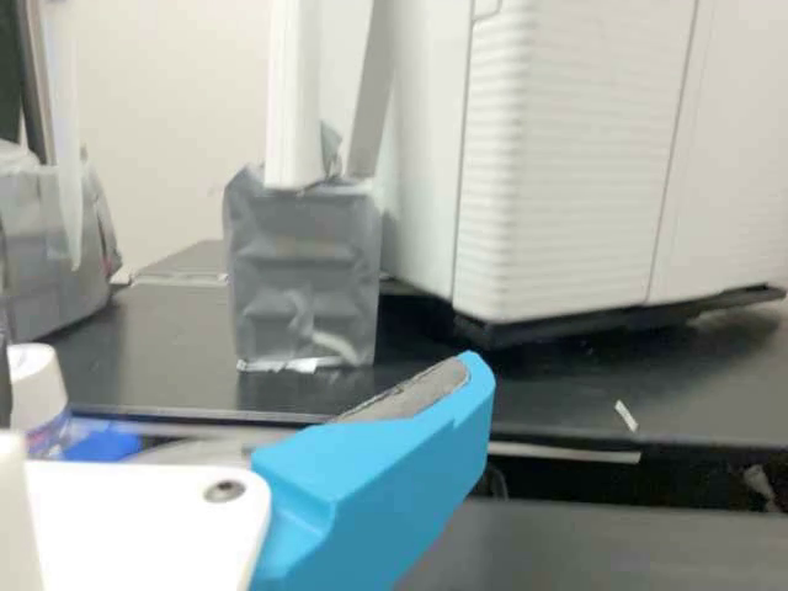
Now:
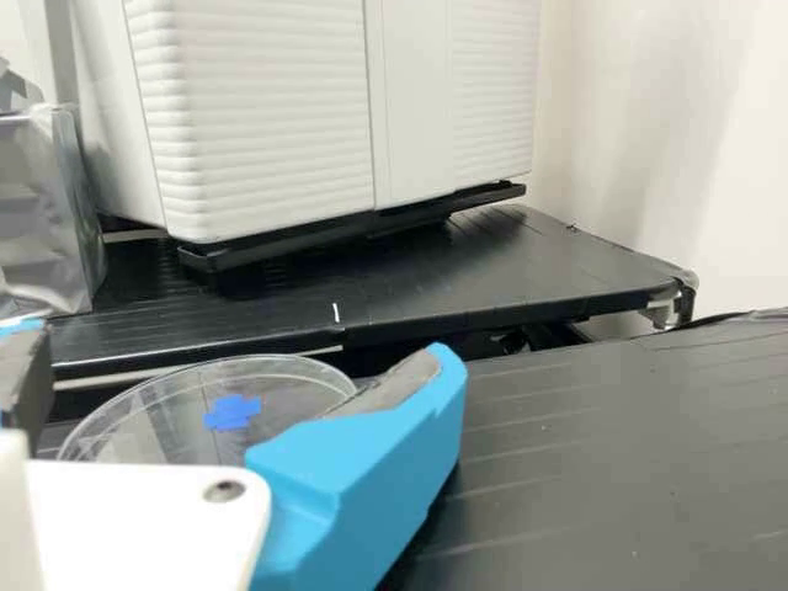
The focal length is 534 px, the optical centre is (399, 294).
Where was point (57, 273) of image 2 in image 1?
[354, 327]
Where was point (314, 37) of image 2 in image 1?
[632, 135]
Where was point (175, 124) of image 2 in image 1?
[497, 211]
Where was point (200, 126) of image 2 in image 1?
[519, 214]
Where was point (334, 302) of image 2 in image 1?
[618, 402]
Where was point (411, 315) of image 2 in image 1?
[719, 436]
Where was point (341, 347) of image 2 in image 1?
[637, 459]
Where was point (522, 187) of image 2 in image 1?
[783, 292]
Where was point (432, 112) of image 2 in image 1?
[719, 210]
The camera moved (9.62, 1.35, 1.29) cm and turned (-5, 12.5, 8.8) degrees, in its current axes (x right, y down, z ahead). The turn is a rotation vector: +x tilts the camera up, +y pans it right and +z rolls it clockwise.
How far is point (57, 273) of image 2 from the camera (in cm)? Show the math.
Match in image 1: (354, 327)
Lens distortion: small
With the camera's turn undone = (354, 327) rotated by (5, -12.5, -8.8) degrees = (235, 297)
Shift in x = 235 - 57 = 178 px
Pixels from centre = 235 - 399 = -164 px
Depth = (focal length · move right - pixels from centre · move ahead) / shift = (534 · 9.62 - (-164) · 1.29) / 178 = (5137.08 - (-211.56)) / 178 = 5348.64 / 178 = 30.0 cm
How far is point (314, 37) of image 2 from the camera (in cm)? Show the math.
Match in image 1: (632, 135)
Lens distortion: small
With the camera's turn undone = (632, 135) rotated by (5, -12.5, -8.8) degrees = (480, 70)
Shift in x = 480 - 314 = 166 px
Pixels from centre = 480 - 399 = 81 px
Depth = (focal length · move right - pixels from centre · move ahead) / shift = (534 · 9.62 - 81 · 1.29) / 166 = (5137.08 - 104.49) / 166 = 5032.59 / 166 = 30.3 cm
